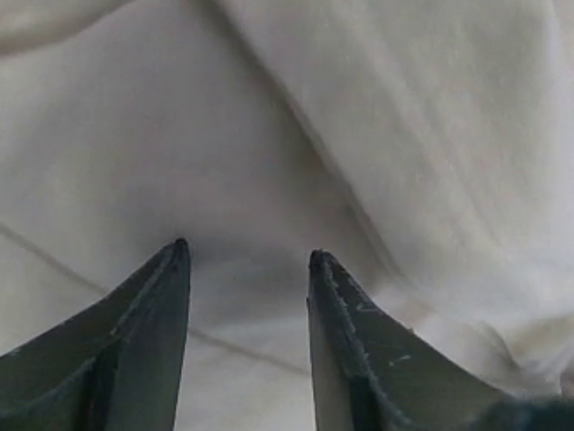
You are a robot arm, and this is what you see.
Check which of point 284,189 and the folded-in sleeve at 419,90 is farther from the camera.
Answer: point 284,189
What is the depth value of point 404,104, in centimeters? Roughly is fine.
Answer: 14 centimeters
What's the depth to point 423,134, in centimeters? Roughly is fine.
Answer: 14 centimeters
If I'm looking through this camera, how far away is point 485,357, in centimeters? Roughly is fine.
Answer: 23 centimeters
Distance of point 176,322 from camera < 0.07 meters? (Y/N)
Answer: N
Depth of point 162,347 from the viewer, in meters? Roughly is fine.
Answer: 0.12 meters
